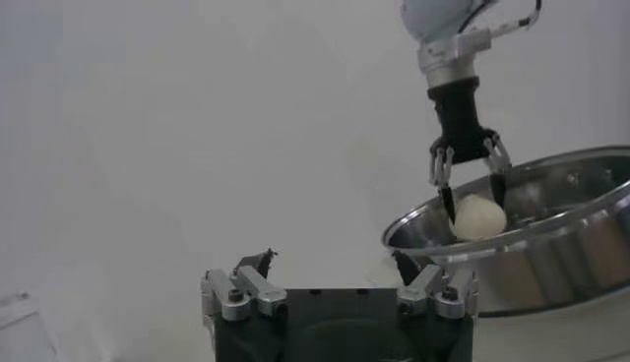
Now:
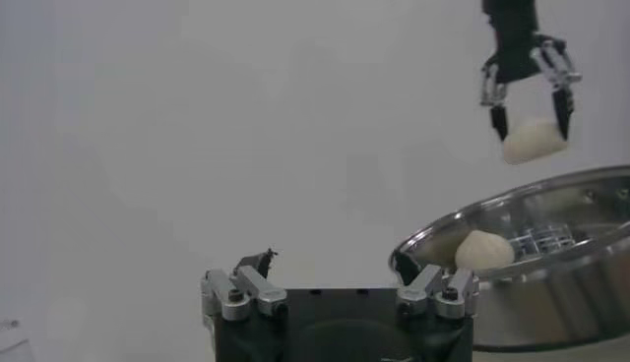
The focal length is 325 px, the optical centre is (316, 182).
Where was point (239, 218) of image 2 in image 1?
[237, 198]
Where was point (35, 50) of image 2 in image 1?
[30, 28]
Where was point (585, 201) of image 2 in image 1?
[570, 180]
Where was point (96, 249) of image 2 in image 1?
[97, 227]
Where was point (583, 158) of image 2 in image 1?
[572, 142]
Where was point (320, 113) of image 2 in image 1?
[316, 95]
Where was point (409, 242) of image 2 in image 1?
[403, 220]
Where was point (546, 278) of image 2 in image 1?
[526, 249]
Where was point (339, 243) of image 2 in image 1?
[334, 222]
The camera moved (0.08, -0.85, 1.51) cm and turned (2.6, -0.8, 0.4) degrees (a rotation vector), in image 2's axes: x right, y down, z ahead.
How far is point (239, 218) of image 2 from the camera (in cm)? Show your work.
Match in image 1: (237, 198)
Lens distortion: small
Corrected for the turn = (237, 198) rotated by (-2.6, 0.8, -0.4) degrees = (242, 213)
Shift in y = 213 - 218 = -5 px, too small to triangulate
Depth by eye ≈ 64.7 cm
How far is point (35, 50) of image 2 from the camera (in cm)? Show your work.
Match in image 1: (30, 28)
Lens distortion: small
Corrected for the turn = (30, 28) rotated by (-2.6, 0.8, -0.4) degrees = (42, 49)
Shift in x = 42 - 35 = 7 px, too small to triangulate
Depth by eye ≈ 60.4 cm
